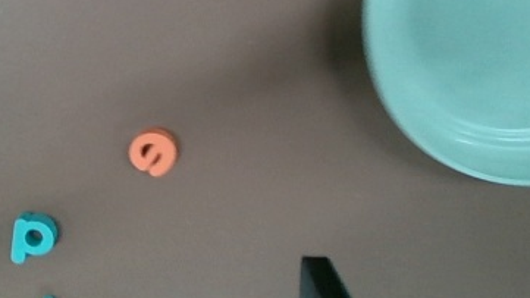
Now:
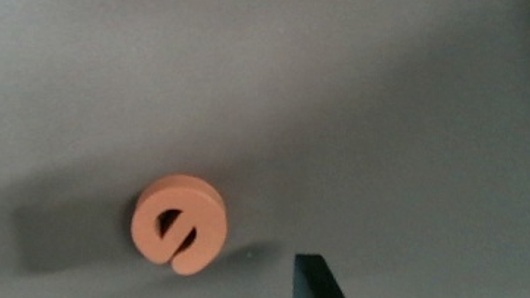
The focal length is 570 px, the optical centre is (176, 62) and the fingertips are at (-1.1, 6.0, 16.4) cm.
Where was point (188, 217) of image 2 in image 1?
[156, 148]
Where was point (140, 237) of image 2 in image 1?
[132, 157]
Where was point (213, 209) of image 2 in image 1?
[168, 143]
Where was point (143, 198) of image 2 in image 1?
[134, 138]
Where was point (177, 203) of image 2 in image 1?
[151, 140]
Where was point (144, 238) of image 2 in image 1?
[135, 158]
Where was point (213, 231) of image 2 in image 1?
[169, 154]
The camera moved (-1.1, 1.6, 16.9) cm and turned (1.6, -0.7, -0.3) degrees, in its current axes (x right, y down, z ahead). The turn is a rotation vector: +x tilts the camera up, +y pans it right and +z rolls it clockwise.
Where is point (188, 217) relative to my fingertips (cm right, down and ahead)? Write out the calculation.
Same point in image 1: (156, 148)
Lens distortion: small
With the camera's turn undone = (156, 148) rotated by (-1.6, 0.7, 0.3) degrees = (162, 164)
Parallax in y = 164 - 217 = -53 px
Pixels from centre = 164 - 62 = 102 px
Depth = (focal length * move down - pixels from centre * move ahead) / parallax = (570 * 1.6 - 102 * 16.9) / (-53) = (912 - 1723.8) / (-53) = -811.8 / (-53) = 15.3 cm
Right of the camera = (x - centre x) * depth / focal length = (188 - 176) * 15.3 / 570 = 0.3 cm
Down from the camera = (y - centre y) * depth / focal length = (217 - 62) * 15.3 / 570 = 4.2 cm
Offset = (right, down, depth) - fingertips = (0.3, 4.2, 15.3) - (-1.1, 6.0, 16.4) = (1.4, -1.8, -1.1) cm
Would closing now pinch that exact spot? no
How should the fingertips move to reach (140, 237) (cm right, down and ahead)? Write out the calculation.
Same point in image 1: (132, 157)
Lens distortion: small
With the camera's turn undone = (132, 157) rotated by (-1.6, 0.7, 0.3) degrees = (138, 173)
Parallax in y = 173 - 237 = -64 px
Pixels from centre = 173 - 62 = 111 px
Depth = (focal length * move down - pixels from centre * move ahead) / parallax = (570 * 1.6 - 111 * 16.9) / (-64) = (912 - 1875.9) / (-64) = -963.9 / (-64) = 15.1 cm
Right of the camera = (x - centre x) * depth / focal length = (140 - 176) * 15.1 / 570 = -1.0 cm
Down from the camera = (y - centre y) * depth / focal length = (237 - 62) * 15.1 / 570 = 4.6 cm
Offset = (right, down, depth) - fingertips = (-1.0, 4.6, 15.1) - (-1.1, 6.0, 16.4) = (0.1, -1.4, -1.3) cm
Would closing now pinch that exact spot? maybe
